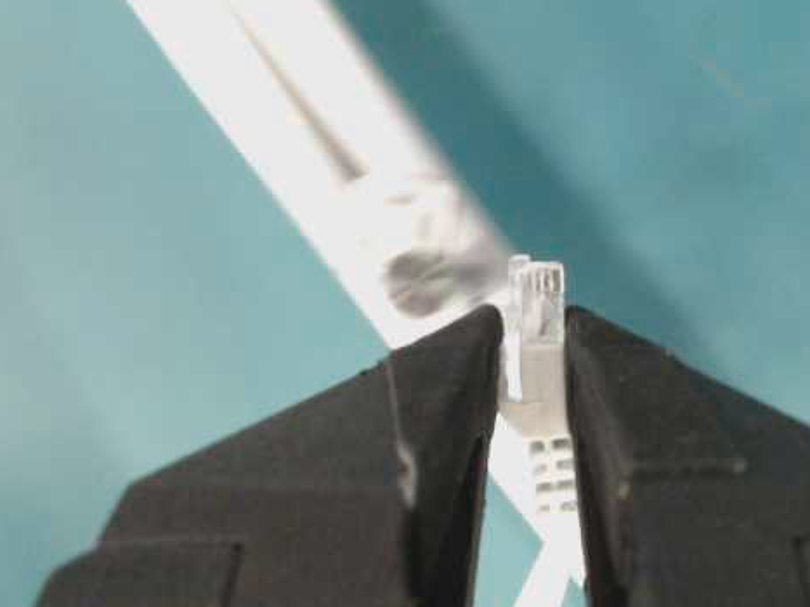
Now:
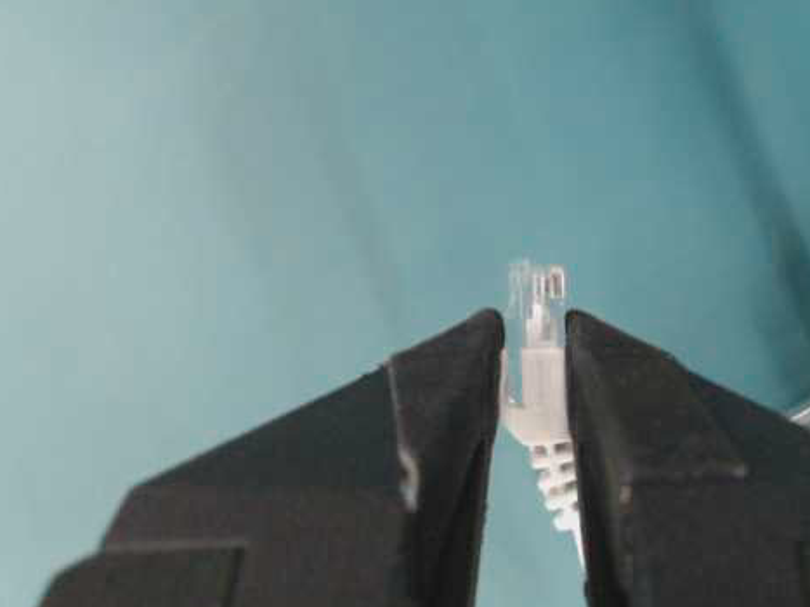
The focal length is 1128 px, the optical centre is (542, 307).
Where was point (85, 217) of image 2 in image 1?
out of view
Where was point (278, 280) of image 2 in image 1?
out of view
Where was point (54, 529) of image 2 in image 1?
out of view
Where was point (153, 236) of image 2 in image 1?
out of view
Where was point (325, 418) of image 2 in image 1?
on the gripper
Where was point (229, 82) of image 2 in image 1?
out of view
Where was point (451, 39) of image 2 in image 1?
out of view
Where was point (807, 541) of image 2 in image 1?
on the gripper
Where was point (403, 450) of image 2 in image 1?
on the gripper
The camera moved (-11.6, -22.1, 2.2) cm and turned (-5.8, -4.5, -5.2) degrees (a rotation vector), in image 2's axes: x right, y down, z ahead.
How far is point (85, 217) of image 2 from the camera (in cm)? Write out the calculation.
Same point in image 1: out of view, so can't triangulate
Depth ≈ 24.4 cm
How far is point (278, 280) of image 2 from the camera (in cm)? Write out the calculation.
Same point in image 1: out of view, so can't triangulate
Depth ≈ 24.1 cm
